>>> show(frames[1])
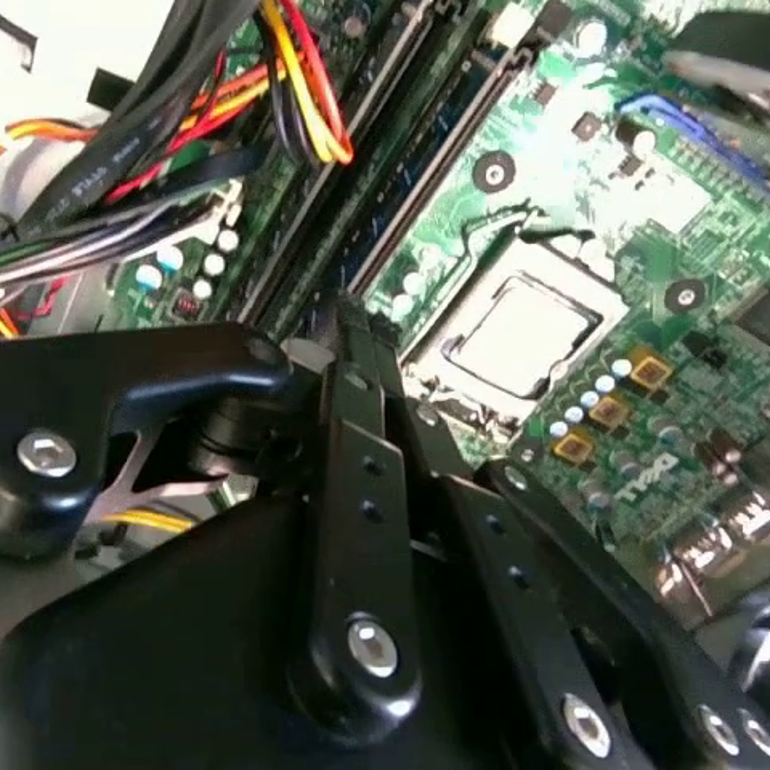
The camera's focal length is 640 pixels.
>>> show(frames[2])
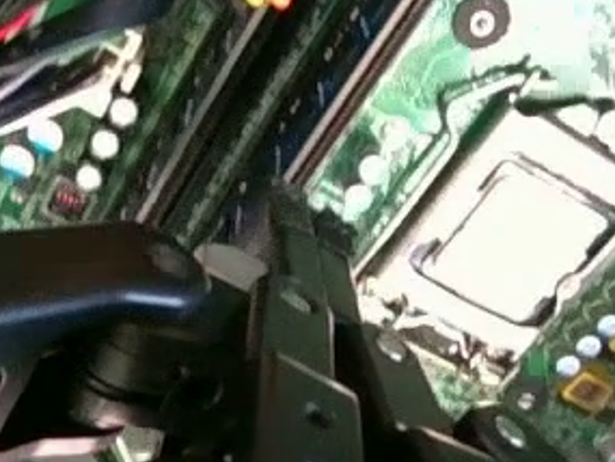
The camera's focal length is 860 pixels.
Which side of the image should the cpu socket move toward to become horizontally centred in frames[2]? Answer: Left.
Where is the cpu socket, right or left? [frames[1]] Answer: Right.
